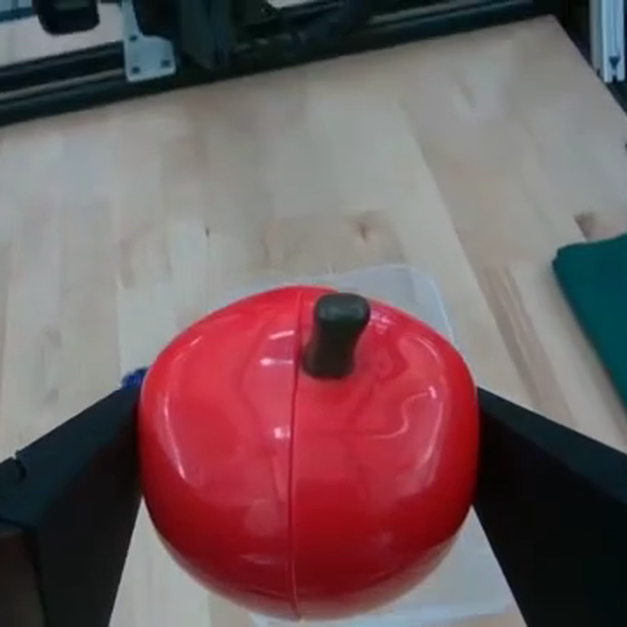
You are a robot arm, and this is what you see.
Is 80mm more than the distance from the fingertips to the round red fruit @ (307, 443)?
Yes.
